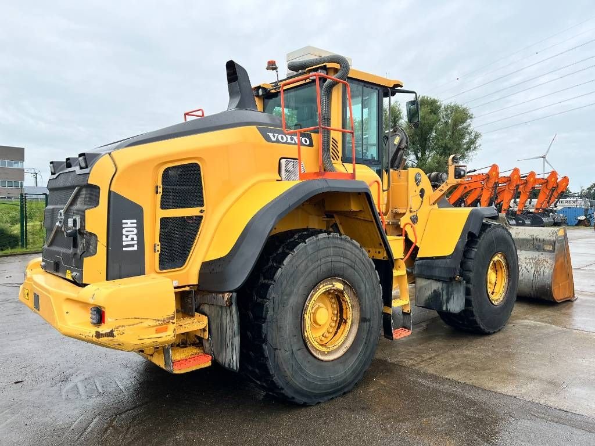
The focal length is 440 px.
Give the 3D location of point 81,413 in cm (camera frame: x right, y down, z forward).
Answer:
(-165, 145, 338)

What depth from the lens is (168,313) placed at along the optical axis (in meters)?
2.79

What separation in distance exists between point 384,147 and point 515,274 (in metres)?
2.40

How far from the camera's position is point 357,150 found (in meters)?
4.62

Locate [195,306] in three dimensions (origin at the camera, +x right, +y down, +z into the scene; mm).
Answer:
(-735, 605, 3197)

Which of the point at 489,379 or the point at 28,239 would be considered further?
the point at 28,239

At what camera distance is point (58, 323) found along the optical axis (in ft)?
9.32

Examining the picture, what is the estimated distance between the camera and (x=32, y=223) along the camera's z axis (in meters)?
16.2

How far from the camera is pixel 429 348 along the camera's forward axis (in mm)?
4770

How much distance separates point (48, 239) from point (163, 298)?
1.47m

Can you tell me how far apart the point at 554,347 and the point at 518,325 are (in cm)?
92

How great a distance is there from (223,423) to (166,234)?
4.57 feet

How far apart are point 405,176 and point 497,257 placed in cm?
157

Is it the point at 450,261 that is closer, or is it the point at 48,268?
the point at 48,268

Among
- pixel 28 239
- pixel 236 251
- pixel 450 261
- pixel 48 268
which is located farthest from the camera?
pixel 28 239

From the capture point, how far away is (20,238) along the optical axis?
15.4 meters

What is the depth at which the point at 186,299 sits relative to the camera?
10.4ft

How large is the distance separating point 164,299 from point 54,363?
8.47ft

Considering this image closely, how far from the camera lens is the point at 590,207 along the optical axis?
33000mm

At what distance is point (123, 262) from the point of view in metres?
2.91

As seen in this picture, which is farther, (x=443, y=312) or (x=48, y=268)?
(x=443, y=312)

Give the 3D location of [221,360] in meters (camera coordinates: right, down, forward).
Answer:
(-0.52, 0.94, 3.04)

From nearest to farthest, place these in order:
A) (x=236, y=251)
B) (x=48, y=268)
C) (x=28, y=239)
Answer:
(x=236, y=251) < (x=48, y=268) < (x=28, y=239)
